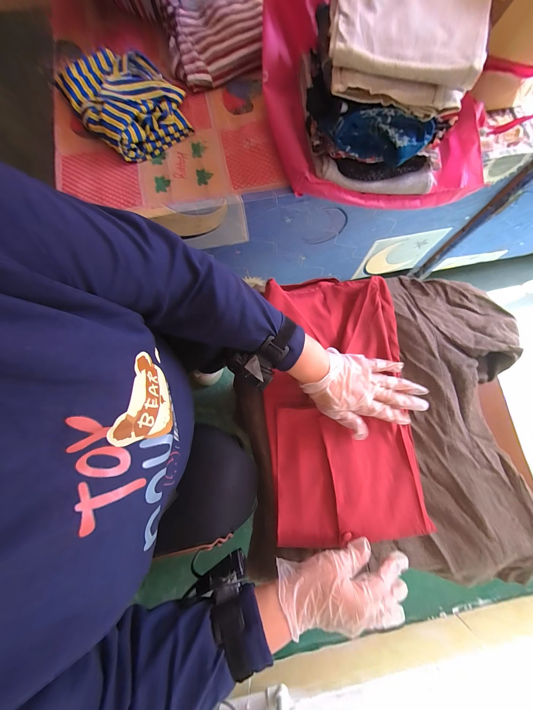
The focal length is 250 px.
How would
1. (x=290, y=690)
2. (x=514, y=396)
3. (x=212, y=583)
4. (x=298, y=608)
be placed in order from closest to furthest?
(x=298, y=608), (x=212, y=583), (x=290, y=690), (x=514, y=396)

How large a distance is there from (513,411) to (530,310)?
1.362ft

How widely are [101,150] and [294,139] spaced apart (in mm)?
372

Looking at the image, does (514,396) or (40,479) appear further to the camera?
(514,396)

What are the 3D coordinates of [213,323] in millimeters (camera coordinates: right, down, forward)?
(-71, -42, 330)

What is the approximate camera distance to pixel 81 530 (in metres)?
0.182

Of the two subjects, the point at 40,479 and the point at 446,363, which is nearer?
the point at 40,479

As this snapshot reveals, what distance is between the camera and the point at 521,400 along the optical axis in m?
0.935

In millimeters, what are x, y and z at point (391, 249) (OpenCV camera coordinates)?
(370, -314, 739)

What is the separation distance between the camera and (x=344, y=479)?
39.2cm

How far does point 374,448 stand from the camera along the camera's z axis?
0.419 metres

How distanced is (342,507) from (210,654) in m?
0.228

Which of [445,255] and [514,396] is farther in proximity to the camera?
[514,396]

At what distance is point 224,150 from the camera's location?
0.503 metres

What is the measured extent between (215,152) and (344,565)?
738 millimetres

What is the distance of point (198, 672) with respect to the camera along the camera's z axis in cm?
26.5

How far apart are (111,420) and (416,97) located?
1.860ft

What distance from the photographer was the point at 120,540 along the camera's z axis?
0.684 feet

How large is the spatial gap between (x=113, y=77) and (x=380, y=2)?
18.87 inches

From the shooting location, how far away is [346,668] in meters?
0.630

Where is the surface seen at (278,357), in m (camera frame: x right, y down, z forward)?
(0.017, 0.004, 0.351)

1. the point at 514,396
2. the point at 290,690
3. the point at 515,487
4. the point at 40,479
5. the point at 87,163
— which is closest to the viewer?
the point at 40,479

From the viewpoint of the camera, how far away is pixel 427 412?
17.45 inches
